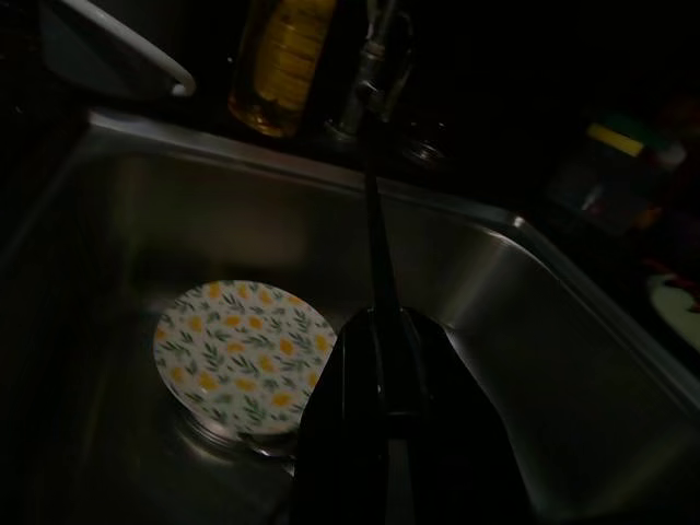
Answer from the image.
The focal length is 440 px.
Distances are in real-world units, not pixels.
I'd like to know the distance between the spot at pixel (593, 334) and the spot at pixel (162, 70). Round it. -> 47cm
what is distance of the spot at pixel (593, 334) to the camera
Round it. -> 42cm
What's the camera depth reading for the spot at pixel (89, 498)? Round it. -> 31cm
